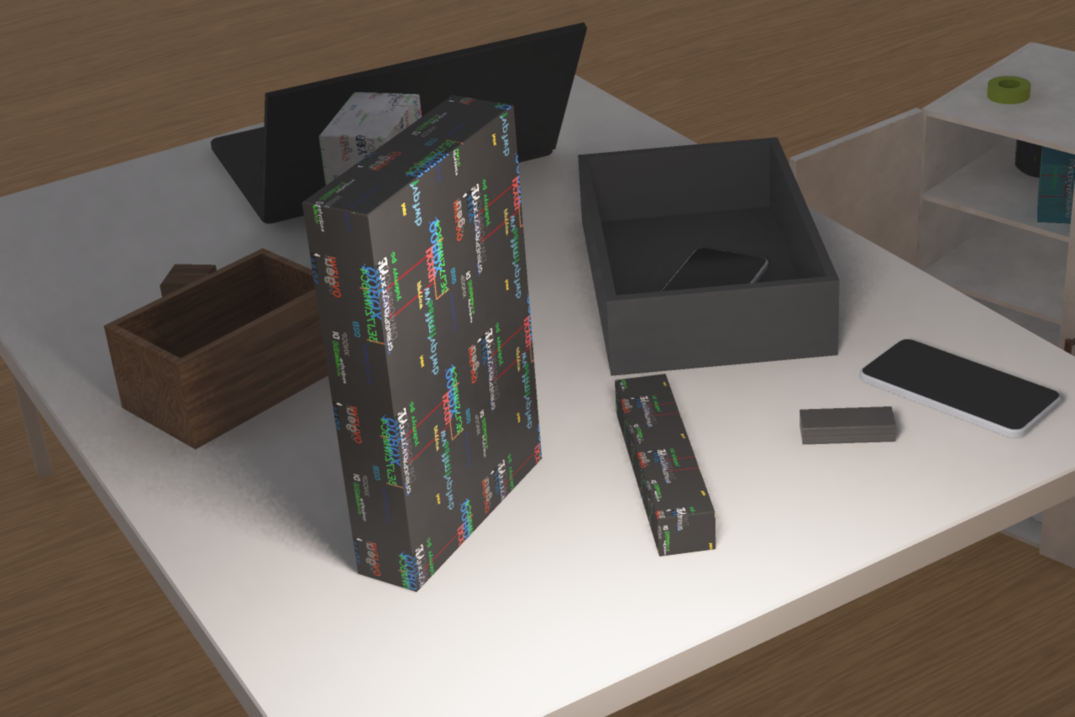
how far is it the block located at 847,425 to the box located at 664,466
I need it in m. Answer in JSON.
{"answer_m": 0.17}
Between the block located at 847,425 and pixel 222,70, which is nearer the lens? Answer in JSON.
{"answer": "block located at 847,425"}
Does pixel 994,295 lie beyond 6 meters of the camera? Answer in JSON.
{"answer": false}
Pixel 828,457 closer than pixel 670,236? Answer in JSON.
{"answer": true}
Please report the distance between the lens and the box located at 664,466. I need it in m. Answer in JSON.
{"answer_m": 1.39}
Can you tell how far the phone located at 962,388 is from the camera, in m? Answer in JSON.
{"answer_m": 1.51}
Measure the straight-line distance from pixel 90,493 to the phone located at 962,388. I need it in m. Answer in JSON.
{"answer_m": 2.02}
Which of pixel 713,280 and pixel 90,493 is the camera farther from? Answer in JSON.
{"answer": "pixel 90,493"}
